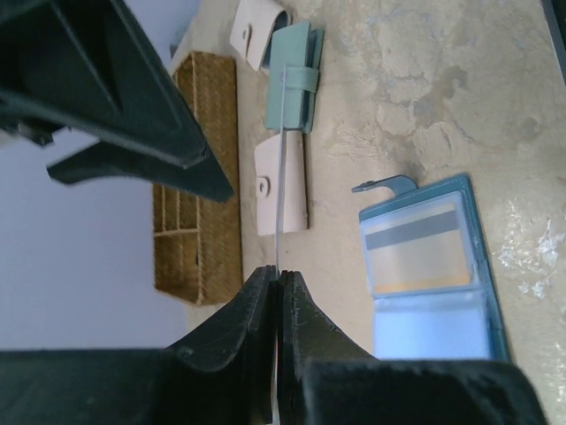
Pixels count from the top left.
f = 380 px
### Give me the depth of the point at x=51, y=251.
about 66.4 cm

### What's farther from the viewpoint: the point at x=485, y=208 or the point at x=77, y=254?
the point at x=77, y=254

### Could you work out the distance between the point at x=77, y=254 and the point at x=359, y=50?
about 59.5 cm

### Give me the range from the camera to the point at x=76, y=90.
about 16.4 cm

